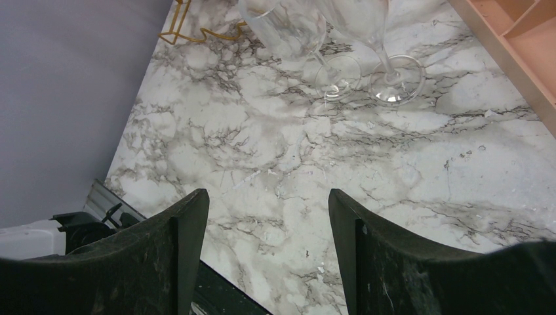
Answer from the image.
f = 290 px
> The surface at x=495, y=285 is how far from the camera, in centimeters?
The surface at x=495, y=285 sits about 3.9 cm away.
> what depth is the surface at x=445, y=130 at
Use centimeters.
Roughly 31.0 cm from the viewpoint.
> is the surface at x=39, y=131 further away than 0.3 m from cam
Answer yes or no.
yes
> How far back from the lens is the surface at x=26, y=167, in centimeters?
61.9 cm or so.
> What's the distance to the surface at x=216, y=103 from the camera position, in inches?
That's 21.1 in.
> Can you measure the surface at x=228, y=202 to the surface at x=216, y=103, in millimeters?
About 194 mm apart.
